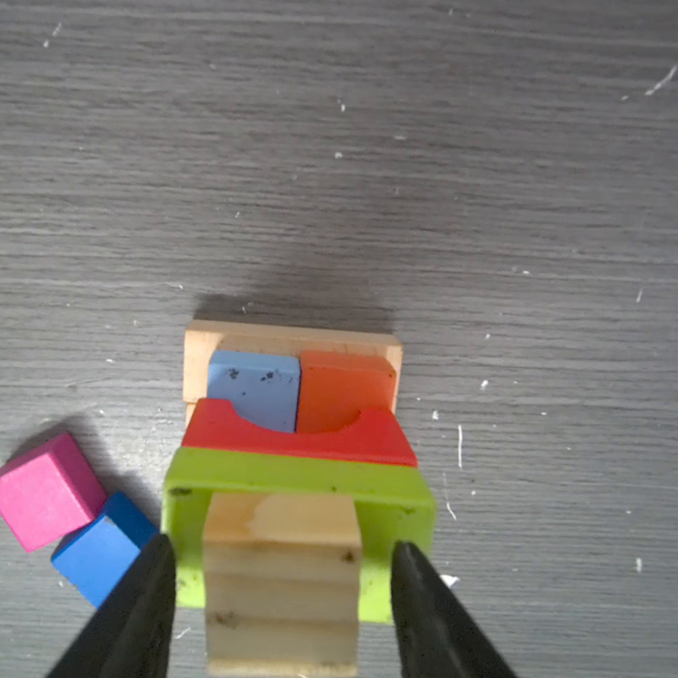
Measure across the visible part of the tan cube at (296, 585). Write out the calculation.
Real size ≈ 2.9 cm
Opposite edges: (204, 584), (358, 586)
Size in pixels = sqrt((358 - 204)^2 + (586 - 584)^2) = 154 px
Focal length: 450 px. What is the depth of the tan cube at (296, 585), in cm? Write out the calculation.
Distance from the camera = focal length * real size / size in pixels = 450 * 2.9 / 154 = 8.5 cm
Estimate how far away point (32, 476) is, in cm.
16.0
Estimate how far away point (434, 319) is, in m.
0.162
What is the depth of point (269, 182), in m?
0.153
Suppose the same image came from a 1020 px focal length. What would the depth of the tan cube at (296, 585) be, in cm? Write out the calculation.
Distance from the camera = focal length * real size / size in pixels = 1020 * 2.9 / 154 = 19.2 cm
